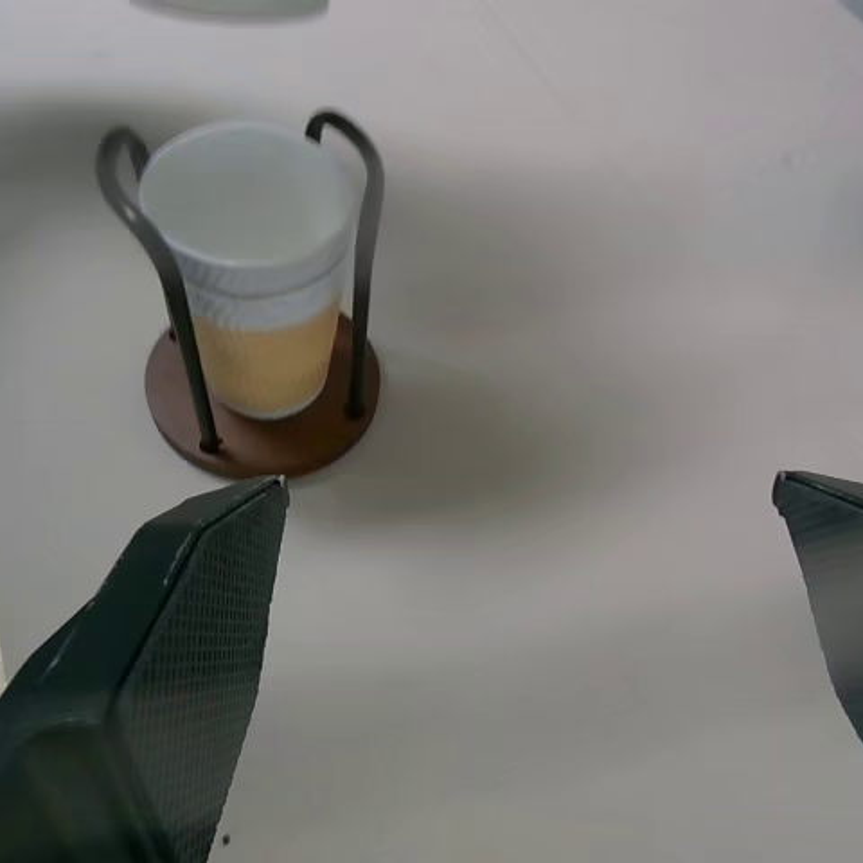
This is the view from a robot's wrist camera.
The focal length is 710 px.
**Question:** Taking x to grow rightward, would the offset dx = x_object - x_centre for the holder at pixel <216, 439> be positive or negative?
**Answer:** negative

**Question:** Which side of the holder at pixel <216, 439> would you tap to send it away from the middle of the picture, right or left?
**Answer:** right

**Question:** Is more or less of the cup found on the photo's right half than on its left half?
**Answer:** less

